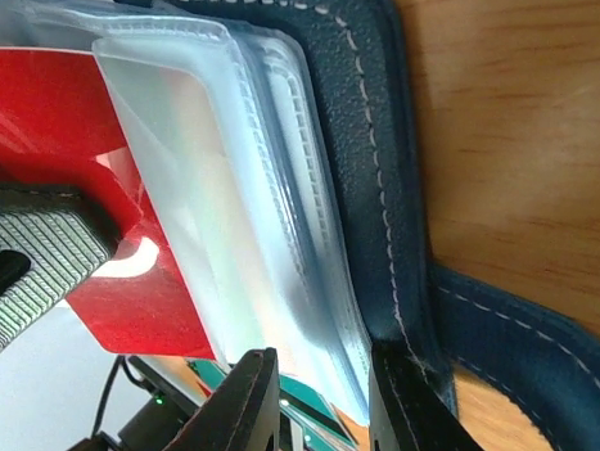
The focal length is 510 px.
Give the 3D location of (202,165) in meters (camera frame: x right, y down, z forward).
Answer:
(-0.015, -0.009, 0.078)

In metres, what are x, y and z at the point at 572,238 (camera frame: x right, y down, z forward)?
(0.028, 0.001, 0.050)

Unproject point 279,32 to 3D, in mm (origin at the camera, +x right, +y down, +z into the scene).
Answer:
(-2, -21, 55)

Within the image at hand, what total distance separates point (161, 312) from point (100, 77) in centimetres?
6.2

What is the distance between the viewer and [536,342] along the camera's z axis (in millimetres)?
60

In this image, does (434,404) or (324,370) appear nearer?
(434,404)

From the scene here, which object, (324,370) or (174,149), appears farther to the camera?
(324,370)

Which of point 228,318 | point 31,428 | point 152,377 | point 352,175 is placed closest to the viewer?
point 352,175

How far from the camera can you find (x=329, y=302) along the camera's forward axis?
0.084 m

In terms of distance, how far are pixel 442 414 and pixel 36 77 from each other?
0.080 metres

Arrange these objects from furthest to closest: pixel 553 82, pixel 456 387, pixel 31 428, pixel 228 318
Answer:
1. pixel 31 428
2. pixel 228 318
3. pixel 456 387
4. pixel 553 82

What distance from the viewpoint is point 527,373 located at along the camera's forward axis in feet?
0.207

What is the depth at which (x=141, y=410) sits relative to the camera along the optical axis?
0.543 metres

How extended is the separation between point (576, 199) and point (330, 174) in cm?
2.9

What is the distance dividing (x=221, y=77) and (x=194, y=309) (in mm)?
68

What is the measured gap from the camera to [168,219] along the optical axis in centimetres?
9.7

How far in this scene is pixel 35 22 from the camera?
0.264 ft

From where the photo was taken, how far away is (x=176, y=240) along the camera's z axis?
3.97 inches

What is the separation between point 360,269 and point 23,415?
2.776 ft

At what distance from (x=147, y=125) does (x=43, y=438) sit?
0.860m

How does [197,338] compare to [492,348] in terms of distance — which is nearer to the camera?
[492,348]

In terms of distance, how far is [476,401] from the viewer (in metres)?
0.090

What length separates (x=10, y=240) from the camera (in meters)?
0.092
